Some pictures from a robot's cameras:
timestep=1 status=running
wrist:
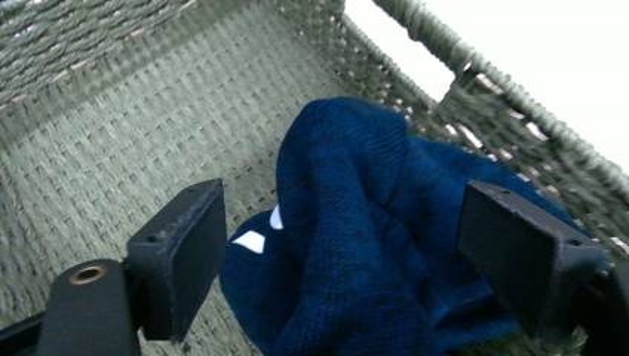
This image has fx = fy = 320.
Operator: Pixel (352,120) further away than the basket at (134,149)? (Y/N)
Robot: N
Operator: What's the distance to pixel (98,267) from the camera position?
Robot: I'd estimate 64 mm.
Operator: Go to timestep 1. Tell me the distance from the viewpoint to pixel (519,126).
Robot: Maybe 132 mm.
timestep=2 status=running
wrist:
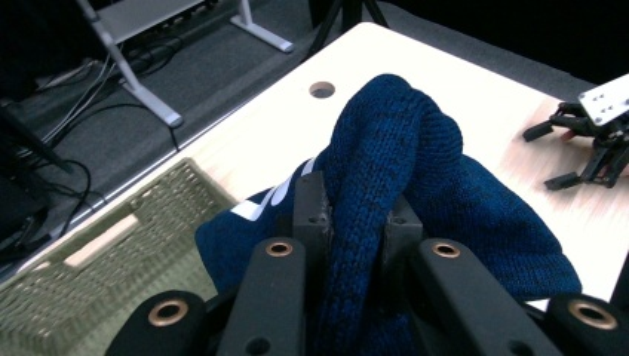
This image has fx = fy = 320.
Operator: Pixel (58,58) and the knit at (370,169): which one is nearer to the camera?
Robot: The knit at (370,169), it seems.
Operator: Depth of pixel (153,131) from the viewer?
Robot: Close to 1532 mm.
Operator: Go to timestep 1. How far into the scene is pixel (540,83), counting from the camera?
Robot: 258 mm.
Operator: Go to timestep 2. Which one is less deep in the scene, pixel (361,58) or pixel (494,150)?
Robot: Going with pixel (494,150).
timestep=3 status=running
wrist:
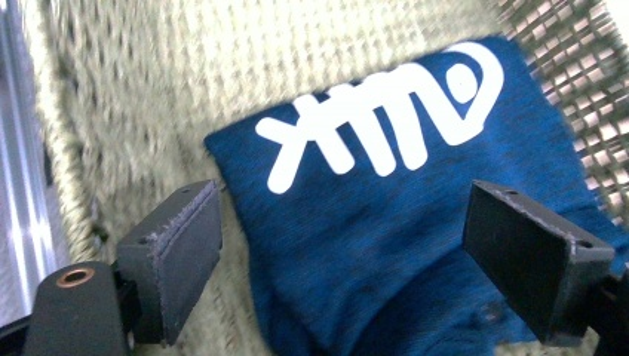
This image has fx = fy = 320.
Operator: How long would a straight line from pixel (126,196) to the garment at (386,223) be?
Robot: They're about 133 mm apart.
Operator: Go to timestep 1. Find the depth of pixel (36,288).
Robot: 204 mm, roughly.
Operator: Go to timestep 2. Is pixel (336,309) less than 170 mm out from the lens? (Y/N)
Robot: Y
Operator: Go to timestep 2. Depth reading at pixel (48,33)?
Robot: Depth: 1641 mm.
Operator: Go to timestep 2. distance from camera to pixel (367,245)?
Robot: About 79 mm from the camera.
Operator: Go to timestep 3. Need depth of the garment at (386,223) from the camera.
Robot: It's roughly 189 mm from the lens.
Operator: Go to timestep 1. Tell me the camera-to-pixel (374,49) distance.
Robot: 192 mm from the camera.
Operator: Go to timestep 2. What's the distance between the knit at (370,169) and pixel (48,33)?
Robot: I get 2209 mm.
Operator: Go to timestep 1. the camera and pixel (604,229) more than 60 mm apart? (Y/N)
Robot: Y
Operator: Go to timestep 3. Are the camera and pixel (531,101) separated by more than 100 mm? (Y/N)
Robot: Y
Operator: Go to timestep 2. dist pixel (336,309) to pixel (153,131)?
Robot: The distance is about 1669 mm.
